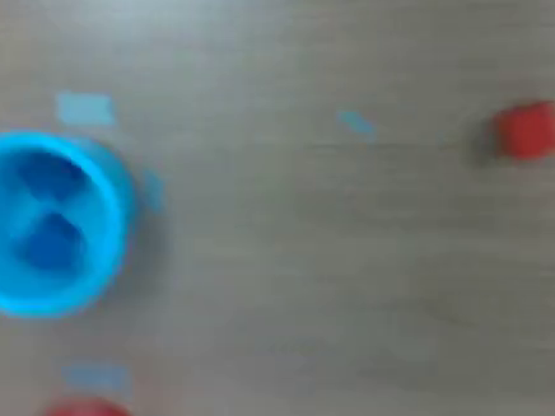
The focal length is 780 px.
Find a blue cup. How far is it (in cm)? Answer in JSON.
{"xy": [35, 209], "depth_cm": 47.2}
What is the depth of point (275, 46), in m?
0.444
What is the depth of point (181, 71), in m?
0.451
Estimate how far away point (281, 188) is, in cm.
46.4
